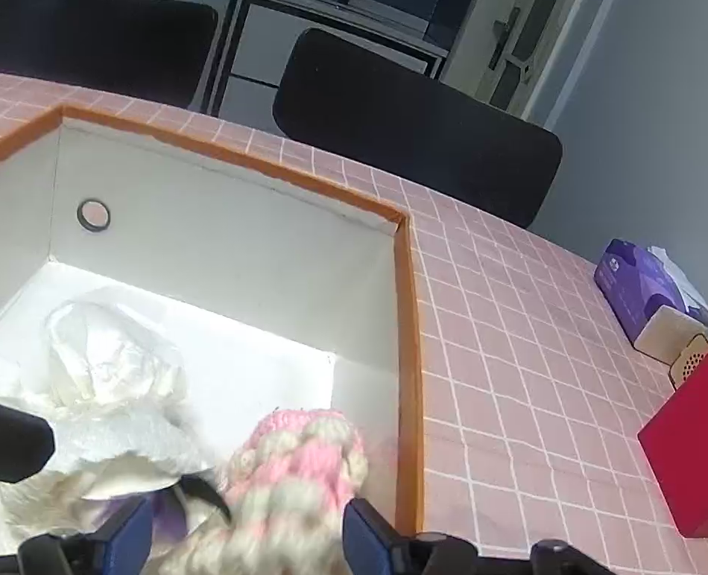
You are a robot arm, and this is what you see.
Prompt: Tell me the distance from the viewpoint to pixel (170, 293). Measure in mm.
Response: About 354 mm.

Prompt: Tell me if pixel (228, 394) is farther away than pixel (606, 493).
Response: No.

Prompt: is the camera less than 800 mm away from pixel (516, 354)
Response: Yes.

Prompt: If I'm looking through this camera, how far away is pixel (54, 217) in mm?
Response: 326 mm.

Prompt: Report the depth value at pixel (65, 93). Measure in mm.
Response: Maybe 590 mm.

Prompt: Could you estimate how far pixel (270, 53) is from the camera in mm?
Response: Close to 1917 mm.

